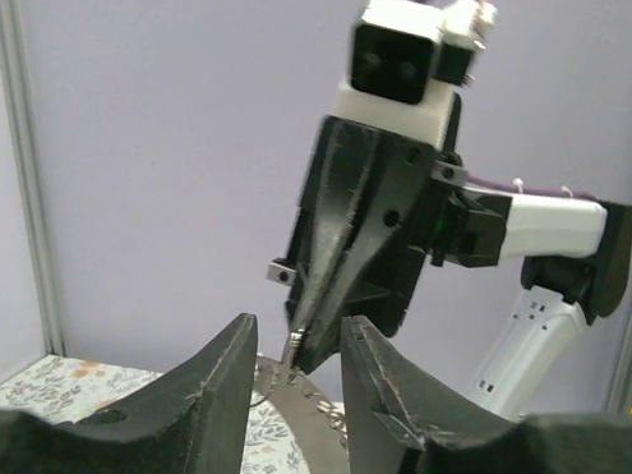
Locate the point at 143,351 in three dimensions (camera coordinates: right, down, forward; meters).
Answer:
(-0.339, 0.226, 0.956)

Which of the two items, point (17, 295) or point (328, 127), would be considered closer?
point (328, 127)

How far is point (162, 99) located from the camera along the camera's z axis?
2.694ft

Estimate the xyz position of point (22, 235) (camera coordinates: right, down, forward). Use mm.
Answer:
(-545, -2, 907)

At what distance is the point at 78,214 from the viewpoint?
0.915 meters

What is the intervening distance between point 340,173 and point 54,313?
36.59 inches

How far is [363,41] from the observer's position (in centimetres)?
23.7

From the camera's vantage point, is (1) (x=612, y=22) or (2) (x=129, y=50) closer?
(1) (x=612, y=22)

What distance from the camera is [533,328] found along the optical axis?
1.692ft

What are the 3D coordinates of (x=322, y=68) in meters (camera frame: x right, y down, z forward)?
(0.009, -0.249, 0.751)

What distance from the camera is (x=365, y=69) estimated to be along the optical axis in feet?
0.799

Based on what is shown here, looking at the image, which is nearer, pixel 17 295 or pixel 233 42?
pixel 233 42

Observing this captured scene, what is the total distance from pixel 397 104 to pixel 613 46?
22.29 inches

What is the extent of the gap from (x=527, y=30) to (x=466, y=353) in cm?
49.0

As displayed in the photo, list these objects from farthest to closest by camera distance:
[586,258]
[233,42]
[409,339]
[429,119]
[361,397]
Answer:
[409,339]
[233,42]
[586,258]
[429,119]
[361,397]

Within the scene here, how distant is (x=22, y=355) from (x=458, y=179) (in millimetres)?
953

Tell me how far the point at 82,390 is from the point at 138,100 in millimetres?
504

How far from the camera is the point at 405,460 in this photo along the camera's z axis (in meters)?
0.062

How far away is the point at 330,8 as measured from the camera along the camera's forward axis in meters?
0.727

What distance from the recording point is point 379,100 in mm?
249

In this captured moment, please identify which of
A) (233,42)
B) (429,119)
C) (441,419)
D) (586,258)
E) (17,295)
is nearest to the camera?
(441,419)

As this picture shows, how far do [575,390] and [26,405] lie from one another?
2.923 ft

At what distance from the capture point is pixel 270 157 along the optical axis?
0.804m
